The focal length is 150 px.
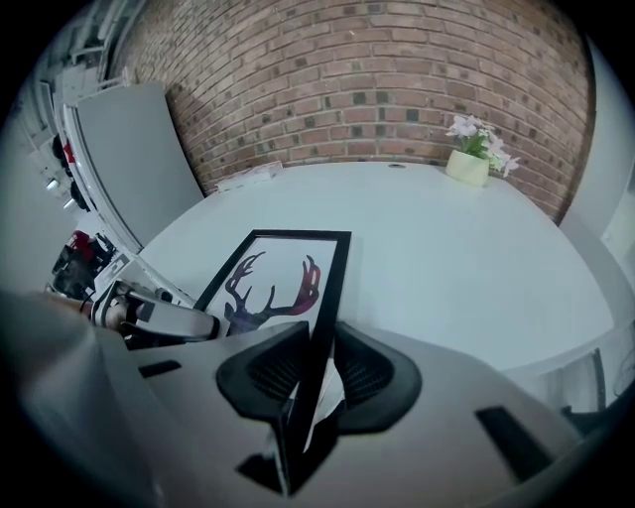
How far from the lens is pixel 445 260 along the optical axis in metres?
0.15

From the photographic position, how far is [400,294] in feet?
0.43

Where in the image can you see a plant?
(468, 159)

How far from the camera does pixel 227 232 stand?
0.26m

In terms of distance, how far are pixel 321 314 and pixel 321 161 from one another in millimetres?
615

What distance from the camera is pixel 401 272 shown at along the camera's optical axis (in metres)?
0.15

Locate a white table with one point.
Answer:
[476, 268]

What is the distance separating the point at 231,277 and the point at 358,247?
0.514ft

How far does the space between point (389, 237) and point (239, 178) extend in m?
0.58

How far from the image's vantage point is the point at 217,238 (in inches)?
9.97

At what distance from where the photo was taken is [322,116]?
439 millimetres

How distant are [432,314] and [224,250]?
11.43 inches

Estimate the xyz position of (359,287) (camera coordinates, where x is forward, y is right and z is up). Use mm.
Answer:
(143, 36, -36)

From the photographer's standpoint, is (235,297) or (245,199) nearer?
(235,297)

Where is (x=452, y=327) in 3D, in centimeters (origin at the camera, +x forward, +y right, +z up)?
(9.6, 11.3, -6.7)

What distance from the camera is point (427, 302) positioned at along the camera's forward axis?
0.390ft

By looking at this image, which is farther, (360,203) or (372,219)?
(360,203)

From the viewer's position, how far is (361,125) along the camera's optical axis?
431 millimetres

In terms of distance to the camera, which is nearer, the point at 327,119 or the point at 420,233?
the point at 420,233
